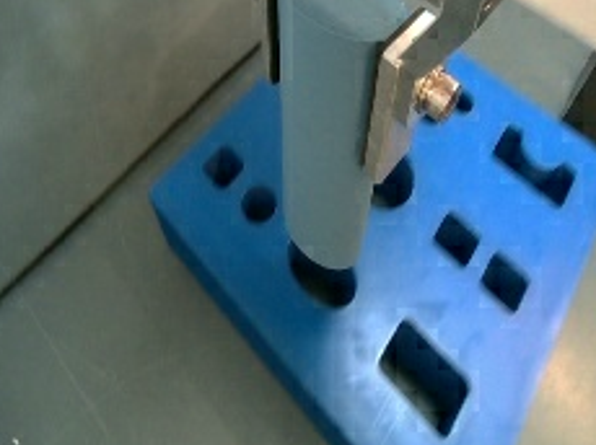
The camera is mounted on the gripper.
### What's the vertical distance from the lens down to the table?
27 centimeters

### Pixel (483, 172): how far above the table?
5 centimeters

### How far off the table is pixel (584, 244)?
5 centimeters

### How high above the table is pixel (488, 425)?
5 centimeters

